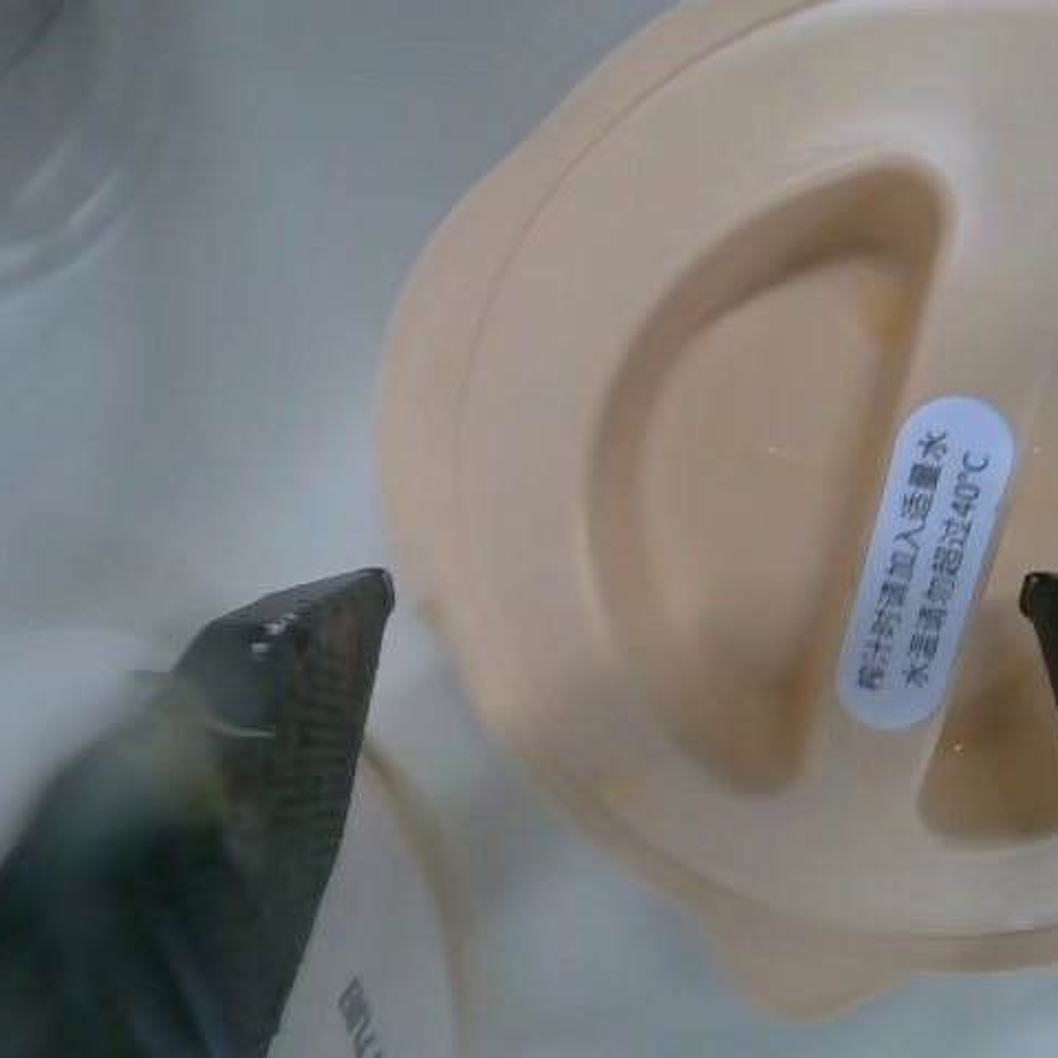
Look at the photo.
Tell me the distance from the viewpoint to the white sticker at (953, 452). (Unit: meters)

0.095 meters

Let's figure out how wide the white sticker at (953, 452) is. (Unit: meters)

0.013 meters

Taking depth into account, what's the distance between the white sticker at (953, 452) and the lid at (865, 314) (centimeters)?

2.1 centimeters

